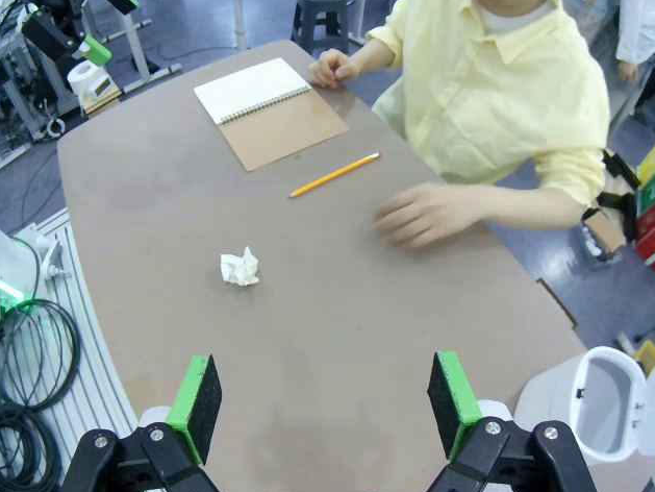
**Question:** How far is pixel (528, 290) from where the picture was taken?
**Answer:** Approximately 0.530 meters

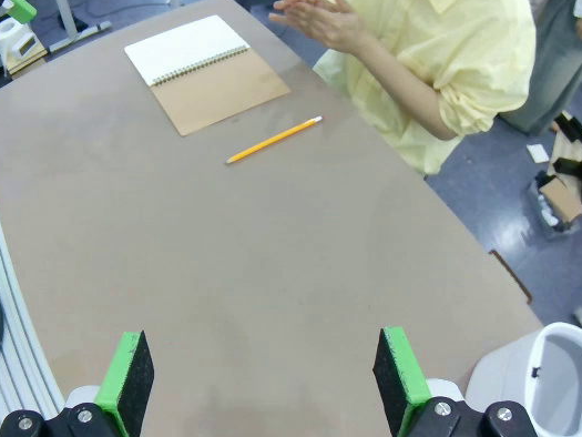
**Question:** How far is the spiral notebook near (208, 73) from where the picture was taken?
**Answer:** Approximately 0.680 meters

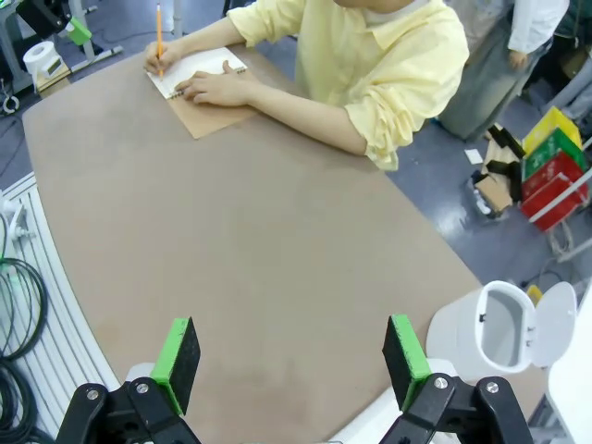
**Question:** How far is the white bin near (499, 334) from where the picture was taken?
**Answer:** Approximately 0.480 meters

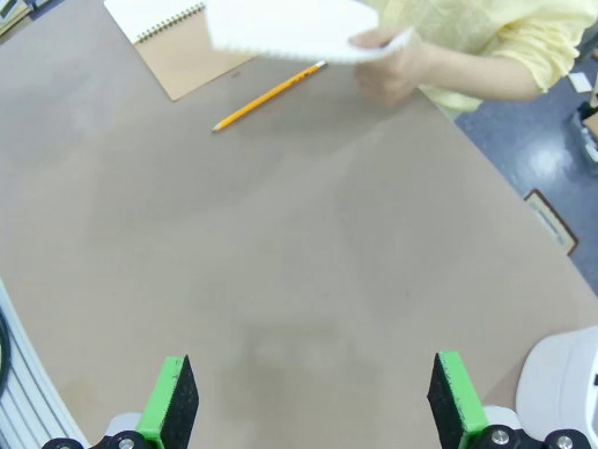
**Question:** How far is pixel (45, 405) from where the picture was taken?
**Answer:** Approximately 0.512 meters

